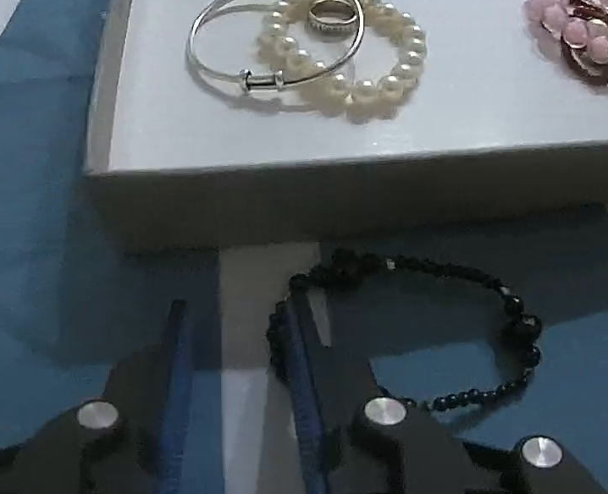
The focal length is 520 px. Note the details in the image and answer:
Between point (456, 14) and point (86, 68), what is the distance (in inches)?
6.49

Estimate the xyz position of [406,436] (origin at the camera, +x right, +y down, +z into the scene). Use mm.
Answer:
(16, 29, 76)

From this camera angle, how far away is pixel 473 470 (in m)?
0.072

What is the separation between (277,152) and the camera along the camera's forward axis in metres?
0.163

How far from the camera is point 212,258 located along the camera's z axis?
142mm

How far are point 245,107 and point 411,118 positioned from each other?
0.057 metres

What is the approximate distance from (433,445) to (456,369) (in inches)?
2.29

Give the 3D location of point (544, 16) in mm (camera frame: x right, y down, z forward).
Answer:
(113, -101, 203)

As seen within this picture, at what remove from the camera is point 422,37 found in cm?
19.3

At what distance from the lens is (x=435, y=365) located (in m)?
0.129

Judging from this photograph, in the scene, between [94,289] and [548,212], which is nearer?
[94,289]

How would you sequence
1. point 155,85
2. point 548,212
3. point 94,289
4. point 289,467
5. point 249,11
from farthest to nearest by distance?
point 249,11
point 155,85
point 548,212
point 94,289
point 289,467

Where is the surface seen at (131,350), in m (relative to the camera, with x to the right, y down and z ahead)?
(-0.043, 0.027, 0.126)

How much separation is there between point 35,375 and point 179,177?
65mm

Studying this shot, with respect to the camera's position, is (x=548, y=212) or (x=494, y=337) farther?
(x=548, y=212)

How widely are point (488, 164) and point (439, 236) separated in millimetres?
31

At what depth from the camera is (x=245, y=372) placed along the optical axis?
12.6 cm

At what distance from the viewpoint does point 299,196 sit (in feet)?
0.413

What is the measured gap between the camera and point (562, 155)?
0.415ft

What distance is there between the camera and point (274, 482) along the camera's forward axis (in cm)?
11.2

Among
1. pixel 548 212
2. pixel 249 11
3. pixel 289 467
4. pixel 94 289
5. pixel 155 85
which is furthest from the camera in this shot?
pixel 249 11

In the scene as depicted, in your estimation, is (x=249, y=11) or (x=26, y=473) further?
(x=249, y=11)

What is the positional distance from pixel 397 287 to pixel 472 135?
6.7cm
